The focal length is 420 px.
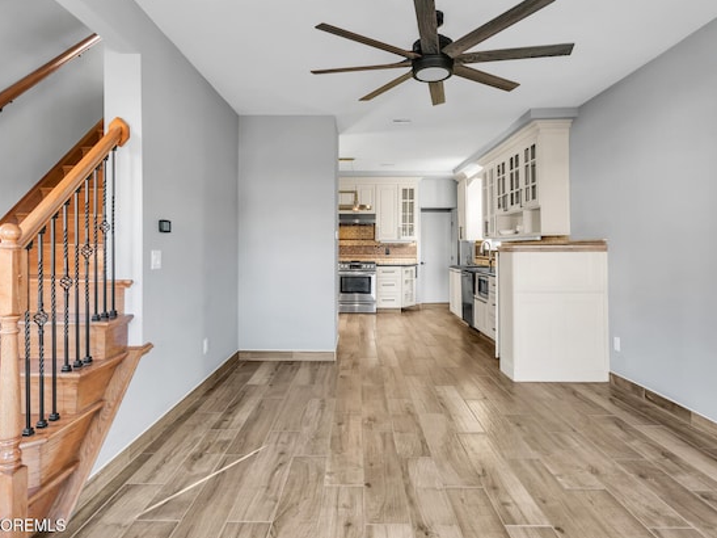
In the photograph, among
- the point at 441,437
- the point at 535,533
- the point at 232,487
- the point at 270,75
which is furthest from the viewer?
the point at 270,75

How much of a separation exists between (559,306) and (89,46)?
4.25 meters

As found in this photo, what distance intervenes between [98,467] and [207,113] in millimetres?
2665

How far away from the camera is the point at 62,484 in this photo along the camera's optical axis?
180 centimetres

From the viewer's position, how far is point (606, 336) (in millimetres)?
3682

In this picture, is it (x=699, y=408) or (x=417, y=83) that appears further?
(x=417, y=83)

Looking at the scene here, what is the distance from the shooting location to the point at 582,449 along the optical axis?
2.40 m

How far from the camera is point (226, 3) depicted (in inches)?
94.5

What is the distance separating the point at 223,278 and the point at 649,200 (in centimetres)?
357

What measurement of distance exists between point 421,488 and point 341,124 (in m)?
3.76

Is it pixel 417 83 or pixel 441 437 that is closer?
pixel 441 437

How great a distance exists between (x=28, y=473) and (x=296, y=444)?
1.29 m

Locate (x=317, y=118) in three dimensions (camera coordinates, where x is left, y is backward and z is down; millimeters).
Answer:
(421, -4287, -1544)

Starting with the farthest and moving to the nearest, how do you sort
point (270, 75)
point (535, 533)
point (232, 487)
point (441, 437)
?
point (270, 75)
point (441, 437)
point (232, 487)
point (535, 533)

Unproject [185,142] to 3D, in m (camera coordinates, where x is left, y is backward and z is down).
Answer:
(1.24, -2.96, -0.90)

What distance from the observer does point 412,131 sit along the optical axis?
507 centimetres

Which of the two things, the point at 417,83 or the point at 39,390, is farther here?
the point at 417,83

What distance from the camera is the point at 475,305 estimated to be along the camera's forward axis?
5729 millimetres

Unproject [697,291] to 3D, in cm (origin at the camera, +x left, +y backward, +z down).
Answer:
(-222, -276, 15)

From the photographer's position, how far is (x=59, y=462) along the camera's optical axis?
5.85 ft

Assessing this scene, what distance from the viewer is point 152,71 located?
252 cm

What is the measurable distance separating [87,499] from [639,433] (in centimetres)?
308

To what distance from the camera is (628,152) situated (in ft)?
11.3
